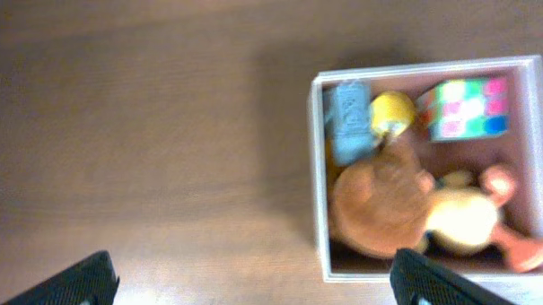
| the multicoloured puzzle cube @ column 462, row 107 fingertip range | 300 mm |
| fingertip plane to the container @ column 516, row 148 | 183 mm |
| the container L/R of the gripper | Right |
